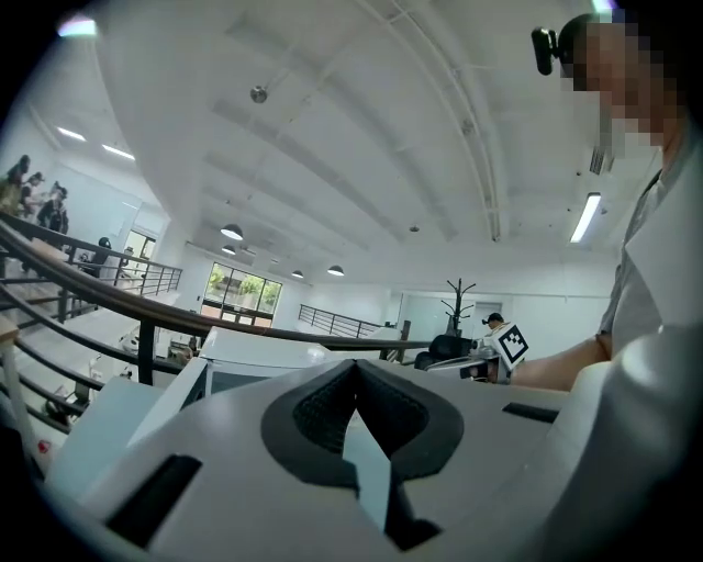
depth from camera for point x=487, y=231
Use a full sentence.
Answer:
The camera sees point x=487, y=231 at a depth of 10.5 ft.
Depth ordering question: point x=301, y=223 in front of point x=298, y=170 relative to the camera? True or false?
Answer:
false
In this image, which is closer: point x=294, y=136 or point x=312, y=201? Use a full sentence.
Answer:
The nearer to the camera, of point x=294, y=136 and point x=312, y=201, is point x=294, y=136.
